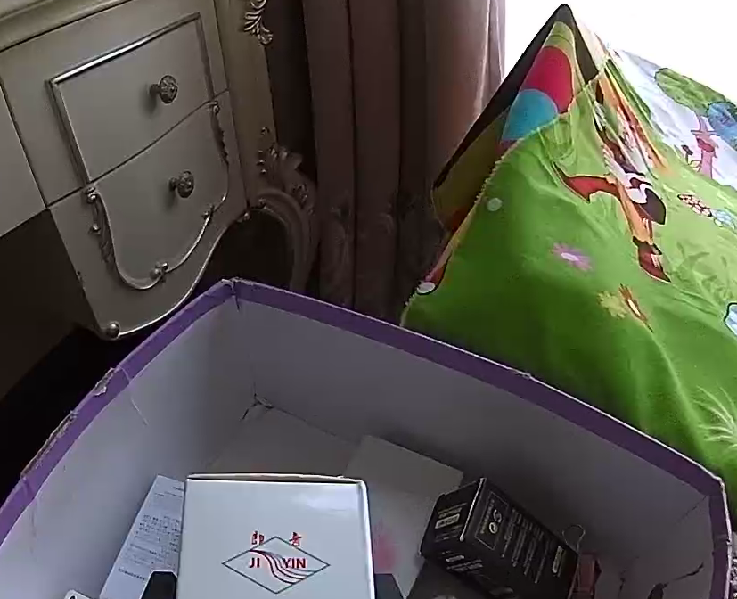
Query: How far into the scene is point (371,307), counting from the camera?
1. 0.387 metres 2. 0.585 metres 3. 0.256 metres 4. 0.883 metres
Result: 4
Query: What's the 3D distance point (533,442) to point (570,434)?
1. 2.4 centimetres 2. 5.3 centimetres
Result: 1
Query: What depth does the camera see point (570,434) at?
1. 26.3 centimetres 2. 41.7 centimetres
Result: 1
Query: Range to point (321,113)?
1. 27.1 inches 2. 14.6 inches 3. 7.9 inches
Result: 1
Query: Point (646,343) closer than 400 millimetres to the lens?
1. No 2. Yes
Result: 2
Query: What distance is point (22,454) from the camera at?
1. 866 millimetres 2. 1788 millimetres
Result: 1
